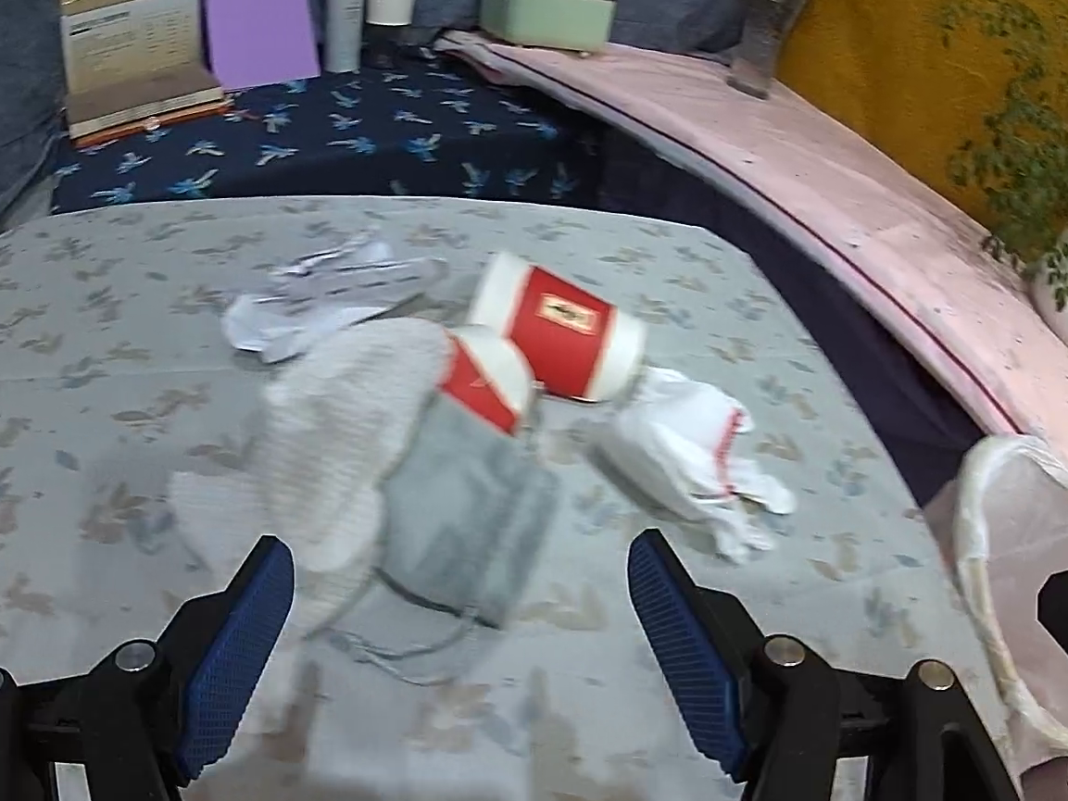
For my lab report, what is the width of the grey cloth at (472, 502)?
To fit around the grey cloth at (472, 502), the fingers should spread 6.2 cm.
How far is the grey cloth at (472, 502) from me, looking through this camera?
Looking through the camera, the grey cloth at (472, 502) is about 20.9 cm away.
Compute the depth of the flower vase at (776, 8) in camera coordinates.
The flower vase at (776, 8) is at a depth of 79.0 cm.
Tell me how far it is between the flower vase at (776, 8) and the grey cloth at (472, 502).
The real-world distance between the flower vase at (776, 8) and the grey cloth at (472, 502) is approximately 114.1 cm.
